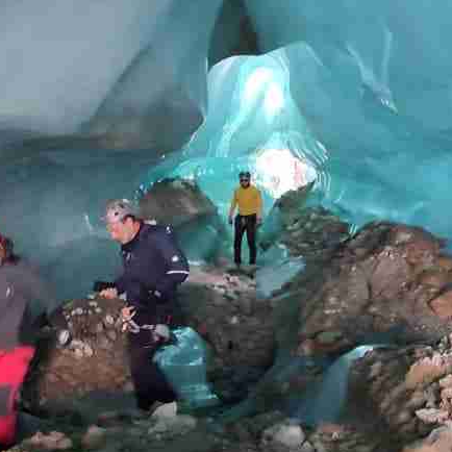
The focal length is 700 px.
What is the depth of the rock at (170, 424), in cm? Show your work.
Opposite edges: (148, 429), (197, 422)
Real span ≈ 20.4 cm
Span in the image = √((197 - 148)² + (429 - 422)²) = 49 px
Depth = focal length · real span / span in the image = 700 · 20.4 / 49 = 291.4 cm
